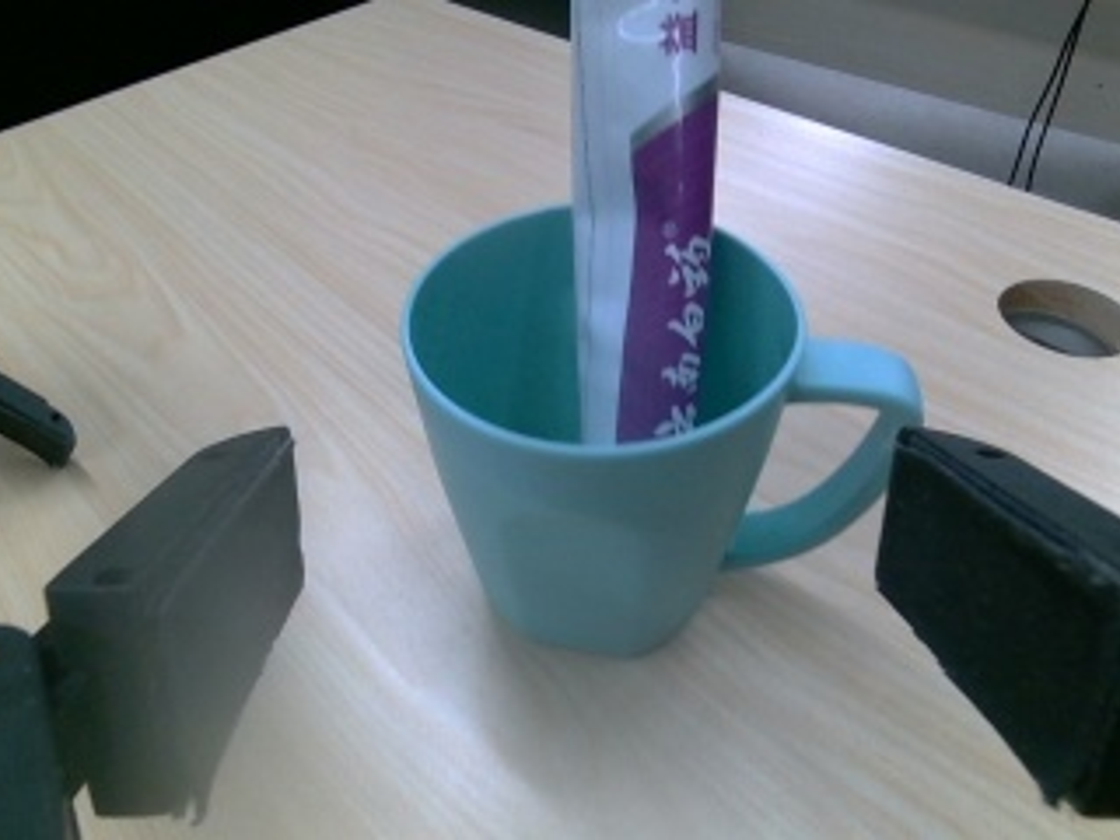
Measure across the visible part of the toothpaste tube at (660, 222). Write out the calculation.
Physical size: about 3.2 cm
Edges: (575, 222), (708, 222)
Apparent size = 708 - 575 = 133 px
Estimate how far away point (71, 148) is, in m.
0.472
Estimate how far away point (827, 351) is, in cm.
16.6
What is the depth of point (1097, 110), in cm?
119.6
